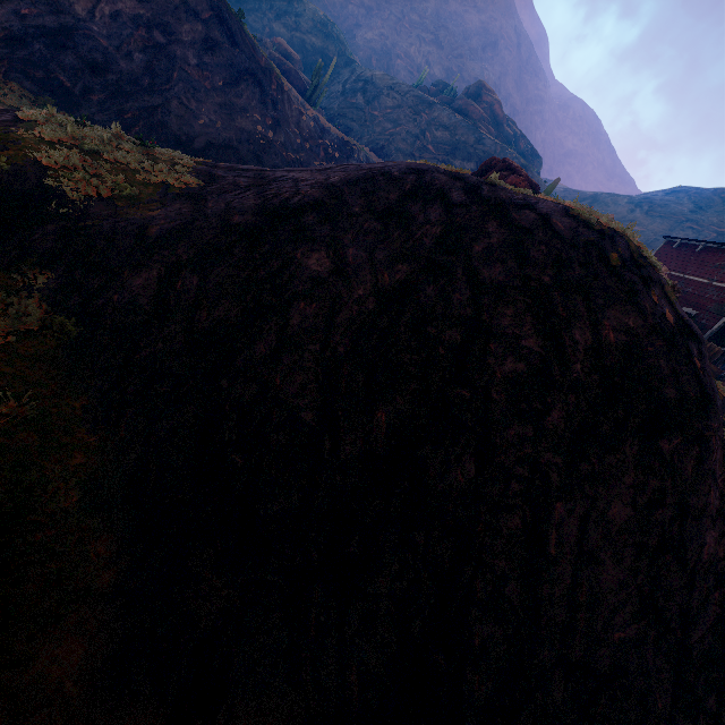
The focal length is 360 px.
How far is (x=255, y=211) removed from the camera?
9.62 m

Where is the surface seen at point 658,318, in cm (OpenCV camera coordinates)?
(571, -84, 699)

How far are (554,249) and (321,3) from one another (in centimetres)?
8655

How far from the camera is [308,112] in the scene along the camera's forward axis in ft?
102

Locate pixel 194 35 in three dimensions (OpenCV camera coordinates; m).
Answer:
(-10.06, -19.54, 21.67)

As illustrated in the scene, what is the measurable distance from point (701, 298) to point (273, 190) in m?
22.7

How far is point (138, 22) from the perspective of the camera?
1948cm

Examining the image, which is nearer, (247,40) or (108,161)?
(108,161)

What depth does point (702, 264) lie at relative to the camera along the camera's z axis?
20.5 metres

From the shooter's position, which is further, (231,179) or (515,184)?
(515,184)

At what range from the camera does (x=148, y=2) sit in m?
19.8

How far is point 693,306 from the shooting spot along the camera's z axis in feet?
64.4

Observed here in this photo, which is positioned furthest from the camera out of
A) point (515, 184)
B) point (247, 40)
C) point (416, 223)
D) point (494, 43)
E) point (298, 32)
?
point (494, 43)

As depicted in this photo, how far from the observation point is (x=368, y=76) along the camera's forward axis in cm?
5125

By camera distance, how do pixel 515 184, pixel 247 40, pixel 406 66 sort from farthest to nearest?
1. pixel 406 66
2. pixel 247 40
3. pixel 515 184

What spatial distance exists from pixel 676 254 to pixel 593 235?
66.5 feet

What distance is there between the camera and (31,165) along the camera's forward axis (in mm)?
8375

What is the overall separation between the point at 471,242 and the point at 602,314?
10.5 ft

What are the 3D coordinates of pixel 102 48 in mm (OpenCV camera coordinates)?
(-13268, -16043, 18500)

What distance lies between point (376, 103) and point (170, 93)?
117ft

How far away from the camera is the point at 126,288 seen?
300 inches

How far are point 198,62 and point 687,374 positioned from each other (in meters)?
28.5
